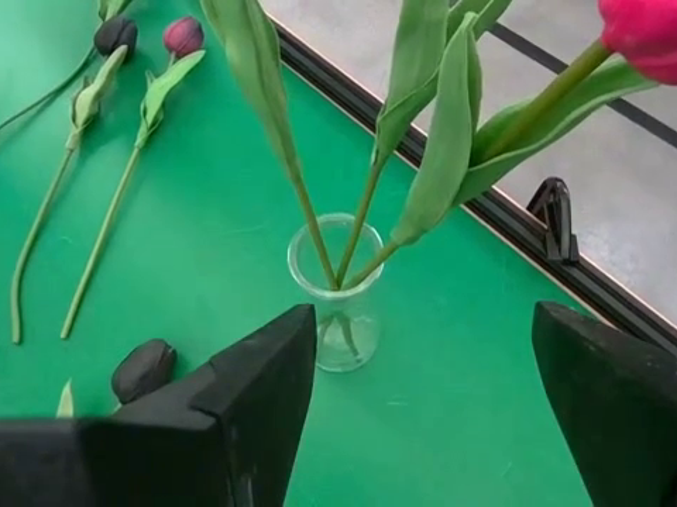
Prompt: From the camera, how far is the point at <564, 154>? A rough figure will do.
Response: Its depth is about 144 centimeters.

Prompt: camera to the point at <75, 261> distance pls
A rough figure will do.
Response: Maybe 39 centimeters.

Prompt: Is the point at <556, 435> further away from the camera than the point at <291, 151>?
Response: yes

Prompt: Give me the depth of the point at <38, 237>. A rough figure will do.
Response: The point at <38, 237> sits about 40 centimeters away.

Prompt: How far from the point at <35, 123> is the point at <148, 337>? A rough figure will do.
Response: Estimated: 26 centimeters.

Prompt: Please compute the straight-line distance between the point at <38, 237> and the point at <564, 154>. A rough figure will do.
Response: Approximately 147 centimeters.

